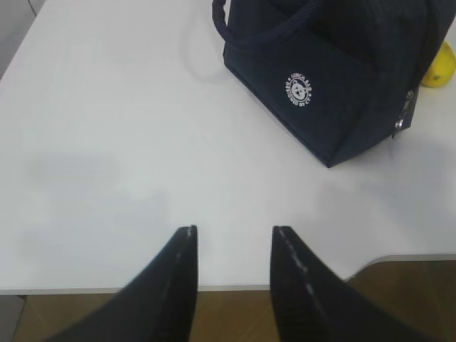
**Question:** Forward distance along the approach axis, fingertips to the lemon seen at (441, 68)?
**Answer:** roughly 0.305m

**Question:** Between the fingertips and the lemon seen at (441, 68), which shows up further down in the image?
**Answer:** the fingertips

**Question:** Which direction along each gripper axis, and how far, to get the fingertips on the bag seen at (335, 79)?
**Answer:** 0.084m to the right, then 0.033m up, then 0.196m forward

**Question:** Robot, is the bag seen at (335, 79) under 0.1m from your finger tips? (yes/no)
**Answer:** no

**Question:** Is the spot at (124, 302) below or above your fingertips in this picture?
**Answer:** below

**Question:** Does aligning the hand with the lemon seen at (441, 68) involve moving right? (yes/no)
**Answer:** yes

